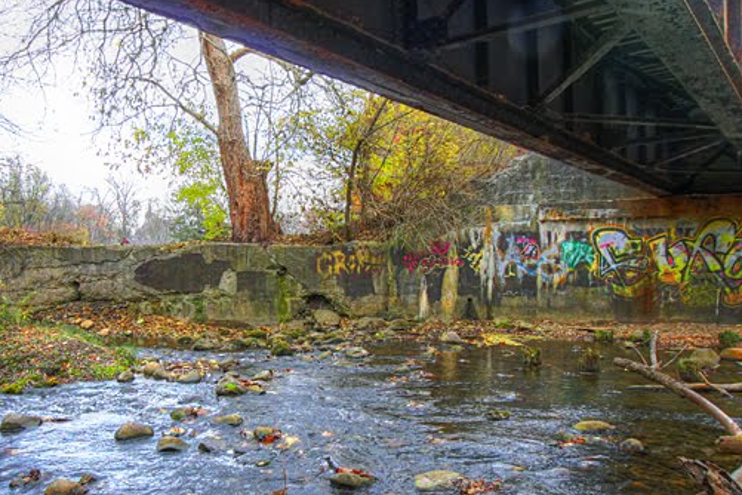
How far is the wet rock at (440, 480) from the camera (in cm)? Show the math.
Opposite edges: (413, 483), (464, 477)
Physical size ≈ 34.3 cm
Apparent size = √((464 - 413)² + (483 - 477)²) = 51 px
Focal length ≈ 600 px
Depth = focal length · physical size / apparent size = 600 · 34.3 / 51 = 403.5 cm
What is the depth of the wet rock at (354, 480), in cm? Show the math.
Opposite edges: (326, 476), (377, 480)
Physical size ≈ 33.8 cm
Apparent size = √((377 - 326)² + (480 - 476)²) = 51 px
Depth = focal length · physical size / apparent size = 600 · 33.8 / 51 = 397.6 cm
